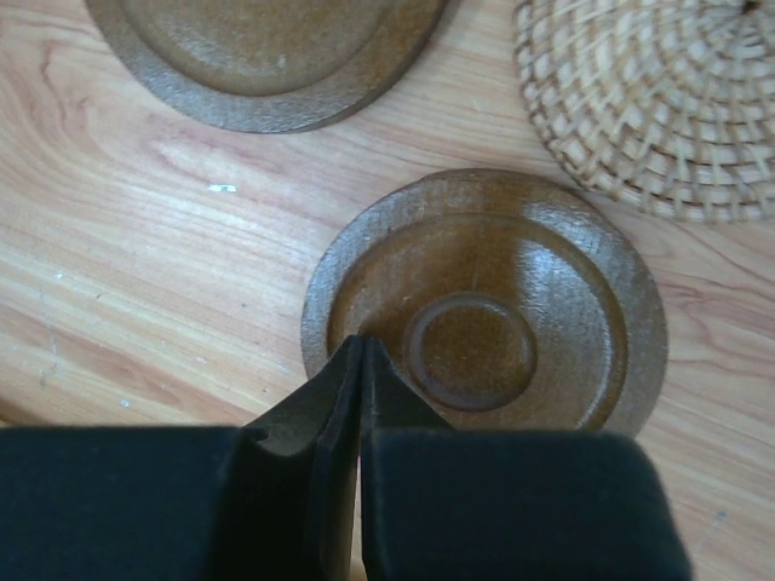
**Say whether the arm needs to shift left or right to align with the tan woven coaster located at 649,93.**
Right.

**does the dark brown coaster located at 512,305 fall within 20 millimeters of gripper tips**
No.

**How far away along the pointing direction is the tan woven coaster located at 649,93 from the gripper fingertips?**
32 millimeters.

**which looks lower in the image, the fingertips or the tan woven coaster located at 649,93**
The fingertips.

